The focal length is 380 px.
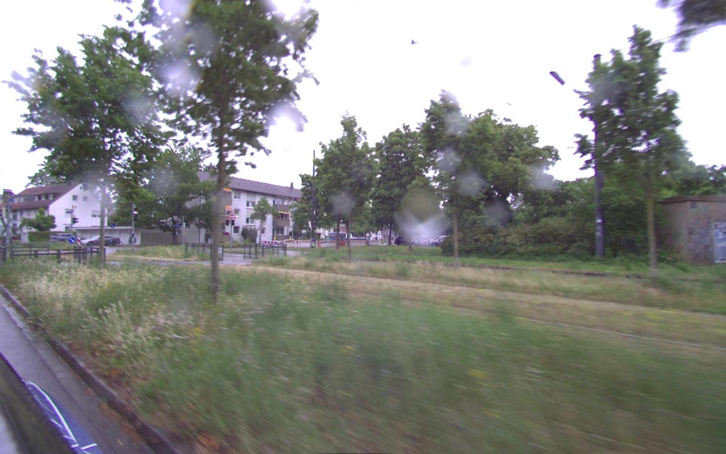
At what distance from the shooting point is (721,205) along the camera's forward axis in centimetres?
1852

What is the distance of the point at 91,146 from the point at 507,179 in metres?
22.0

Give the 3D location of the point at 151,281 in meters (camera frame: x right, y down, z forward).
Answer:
(-4.33, 1.15, 7.94)

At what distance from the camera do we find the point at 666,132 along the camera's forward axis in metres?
9.66

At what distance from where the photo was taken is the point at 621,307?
26.9 feet

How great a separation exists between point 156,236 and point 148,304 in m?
47.8

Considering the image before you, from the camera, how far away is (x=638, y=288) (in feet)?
32.3

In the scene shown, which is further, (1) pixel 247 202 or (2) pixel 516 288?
(1) pixel 247 202

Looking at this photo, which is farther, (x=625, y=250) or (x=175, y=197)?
(x=175, y=197)

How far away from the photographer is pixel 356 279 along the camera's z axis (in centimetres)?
1310

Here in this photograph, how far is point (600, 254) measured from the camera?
20483mm

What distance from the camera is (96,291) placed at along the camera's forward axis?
7112mm

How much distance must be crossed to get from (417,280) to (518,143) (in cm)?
1935

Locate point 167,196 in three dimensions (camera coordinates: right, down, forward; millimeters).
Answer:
(-23609, -3479, 46886)

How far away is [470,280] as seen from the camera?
1200cm

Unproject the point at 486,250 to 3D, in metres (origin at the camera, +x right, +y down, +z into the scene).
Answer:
(8.46, 1.58, 24.74)

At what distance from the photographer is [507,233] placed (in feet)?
81.9

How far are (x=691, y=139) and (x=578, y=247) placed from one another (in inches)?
526

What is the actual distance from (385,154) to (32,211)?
7196cm

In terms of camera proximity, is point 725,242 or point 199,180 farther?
point 199,180

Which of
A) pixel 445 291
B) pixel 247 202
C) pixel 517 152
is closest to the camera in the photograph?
pixel 445 291

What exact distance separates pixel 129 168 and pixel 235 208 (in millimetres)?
51400

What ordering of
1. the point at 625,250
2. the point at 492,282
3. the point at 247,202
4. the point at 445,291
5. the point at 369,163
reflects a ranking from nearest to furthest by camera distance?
the point at 445,291 < the point at 492,282 < the point at 369,163 < the point at 625,250 < the point at 247,202
